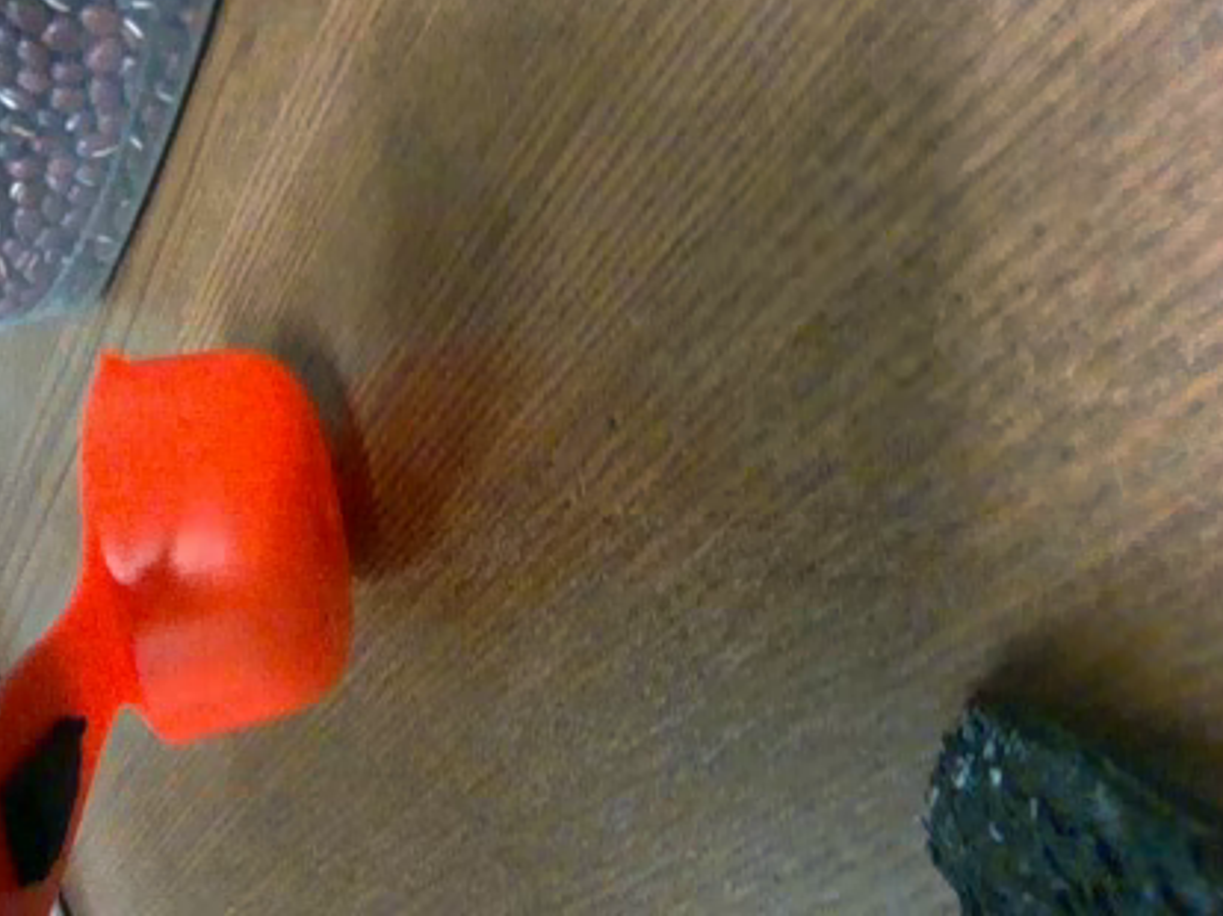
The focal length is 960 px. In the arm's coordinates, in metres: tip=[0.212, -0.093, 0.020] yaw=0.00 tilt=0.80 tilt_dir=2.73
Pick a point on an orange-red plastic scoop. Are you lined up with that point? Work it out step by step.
Orange-red plastic scoop: pixel (196, 636)
Where the gripper would land if lowered vertically: (697, 631)
Error right in the picture ≈ -0.057 m
Error up in the picture ≈ -0.006 m
Picture right, in the arm's axes = (cos(yaw), sin(yaw)) = (cos(0.00), sin(0.00)) = (1.000, 0.000)
Picture up, in the arm's axes = (-sin(yaw), cos(yaw)) = (0.000, 1.000)
Move = error right × picture right + error up × picture up = -0.057 × (1.000, 0.000) + (-0.006) × (0.000, 1.000) = (-0.057, -0.006) m
Target = tip + move = (0.212, -0.093) + (-0.057, -0.006) = (0.155, -0.099) m
Length of the move = √((-0.057)² + (-0.006)²) = 0.057 m
Lined up (within 0.02 m)? 0.057 ≥ 0.02, so no
